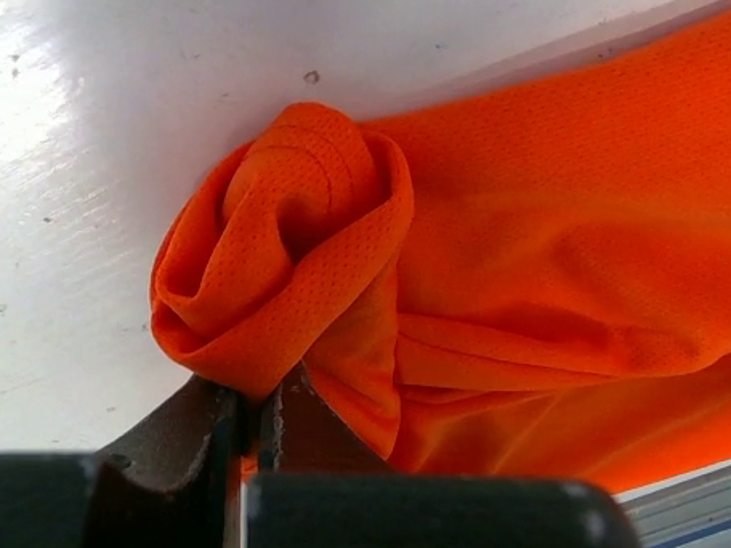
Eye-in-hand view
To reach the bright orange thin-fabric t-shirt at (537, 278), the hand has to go right.
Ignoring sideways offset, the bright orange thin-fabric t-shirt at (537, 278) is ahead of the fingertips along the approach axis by 0.8in.
